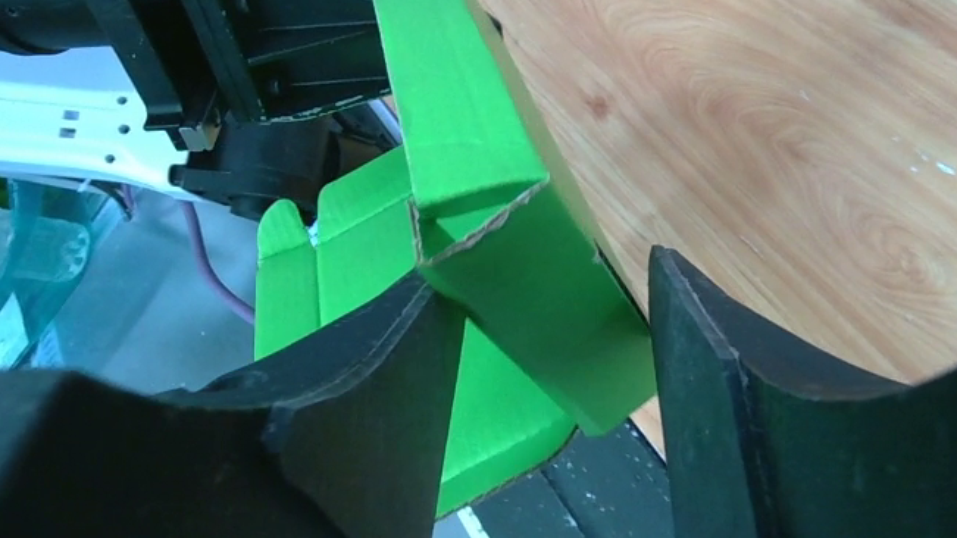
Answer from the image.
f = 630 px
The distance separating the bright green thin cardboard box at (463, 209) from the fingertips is 1.8 in.
